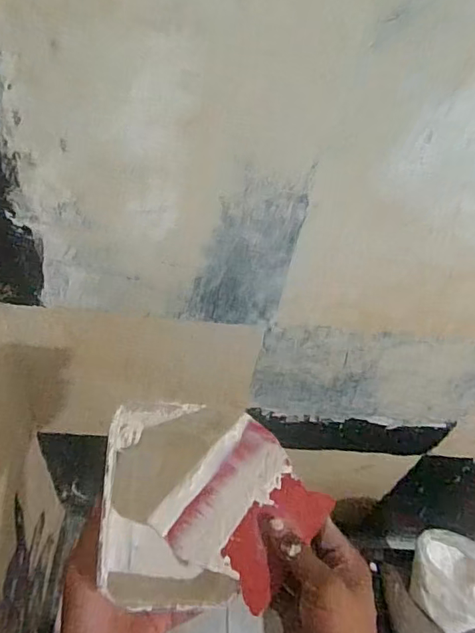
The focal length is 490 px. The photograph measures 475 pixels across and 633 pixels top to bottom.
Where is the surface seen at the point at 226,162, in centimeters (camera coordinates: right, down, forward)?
(-1.2, -16.8, 52.1)

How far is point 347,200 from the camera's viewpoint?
0.557 metres

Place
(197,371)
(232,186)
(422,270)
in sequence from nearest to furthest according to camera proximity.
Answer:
(232,186) < (422,270) < (197,371)

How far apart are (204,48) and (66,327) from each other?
1.499 feet

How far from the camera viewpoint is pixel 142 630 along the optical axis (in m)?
0.413

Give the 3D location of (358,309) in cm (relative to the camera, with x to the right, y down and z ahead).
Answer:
(17.0, -1.3, 70.7)

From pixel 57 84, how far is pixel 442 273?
0.510 meters

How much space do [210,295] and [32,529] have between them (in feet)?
2.091

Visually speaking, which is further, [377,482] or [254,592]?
[377,482]

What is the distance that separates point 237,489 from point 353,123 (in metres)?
0.361

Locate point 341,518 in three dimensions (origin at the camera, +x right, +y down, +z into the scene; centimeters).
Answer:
(23.3, 45.2, 117.1)

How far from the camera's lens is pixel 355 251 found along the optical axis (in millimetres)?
620

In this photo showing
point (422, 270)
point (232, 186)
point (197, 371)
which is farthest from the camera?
point (197, 371)

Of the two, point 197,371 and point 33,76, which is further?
point 197,371

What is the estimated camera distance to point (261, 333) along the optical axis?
74.8 cm

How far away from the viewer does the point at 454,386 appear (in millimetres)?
855

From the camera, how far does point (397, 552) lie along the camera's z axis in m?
1.036

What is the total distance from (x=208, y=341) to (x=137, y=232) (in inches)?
9.70

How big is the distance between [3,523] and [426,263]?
0.780m

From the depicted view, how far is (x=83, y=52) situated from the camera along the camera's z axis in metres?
0.428

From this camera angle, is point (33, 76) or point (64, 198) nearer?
point (33, 76)

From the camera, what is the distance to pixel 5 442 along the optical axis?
80.0 centimetres

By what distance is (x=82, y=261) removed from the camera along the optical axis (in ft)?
2.070
